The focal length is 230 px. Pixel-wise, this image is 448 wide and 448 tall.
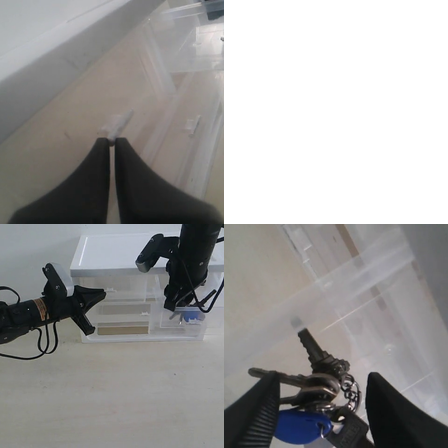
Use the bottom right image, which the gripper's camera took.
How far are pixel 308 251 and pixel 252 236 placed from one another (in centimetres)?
6.2

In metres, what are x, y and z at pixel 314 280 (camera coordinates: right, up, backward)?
(-0.026, 0.066, -0.273)

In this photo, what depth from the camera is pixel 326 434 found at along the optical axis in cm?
14.4

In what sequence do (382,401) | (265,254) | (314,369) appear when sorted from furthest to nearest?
(265,254)
(314,369)
(382,401)

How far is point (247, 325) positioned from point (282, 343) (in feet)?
0.149

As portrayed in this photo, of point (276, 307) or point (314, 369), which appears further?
point (276, 307)

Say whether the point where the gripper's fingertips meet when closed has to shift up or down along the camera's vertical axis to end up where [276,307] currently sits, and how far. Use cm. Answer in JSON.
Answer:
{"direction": "up", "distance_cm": 6.1}

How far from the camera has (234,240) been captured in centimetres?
23.6

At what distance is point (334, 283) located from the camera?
11.07 inches

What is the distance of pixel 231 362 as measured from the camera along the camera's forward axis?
266 millimetres

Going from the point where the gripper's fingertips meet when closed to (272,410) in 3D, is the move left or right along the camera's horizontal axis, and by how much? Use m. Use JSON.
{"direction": "left", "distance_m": 0.023}

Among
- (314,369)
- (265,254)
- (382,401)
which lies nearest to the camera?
(382,401)

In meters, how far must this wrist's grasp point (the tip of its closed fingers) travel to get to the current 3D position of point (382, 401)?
0.036

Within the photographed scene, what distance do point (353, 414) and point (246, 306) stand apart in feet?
0.574

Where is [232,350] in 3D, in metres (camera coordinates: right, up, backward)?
(-0.120, -0.016, -0.264)

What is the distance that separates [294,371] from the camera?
0.291m

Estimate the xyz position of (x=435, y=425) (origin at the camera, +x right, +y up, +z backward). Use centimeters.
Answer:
(3.1, -2.8, -7.5)

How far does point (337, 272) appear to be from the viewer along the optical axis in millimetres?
278

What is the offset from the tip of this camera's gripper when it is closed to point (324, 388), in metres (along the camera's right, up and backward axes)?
(-0.002, -0.004, -0.015)

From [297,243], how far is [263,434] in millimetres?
218

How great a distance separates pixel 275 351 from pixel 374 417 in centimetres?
19.4

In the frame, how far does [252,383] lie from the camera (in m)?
0.276

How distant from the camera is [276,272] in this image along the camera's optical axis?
25.8cm

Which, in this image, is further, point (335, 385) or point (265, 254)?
point (265, 254)

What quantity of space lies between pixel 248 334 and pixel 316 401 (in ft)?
0.540

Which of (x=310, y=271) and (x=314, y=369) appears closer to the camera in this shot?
(x=314, y=369)

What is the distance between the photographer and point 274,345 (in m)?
0.277
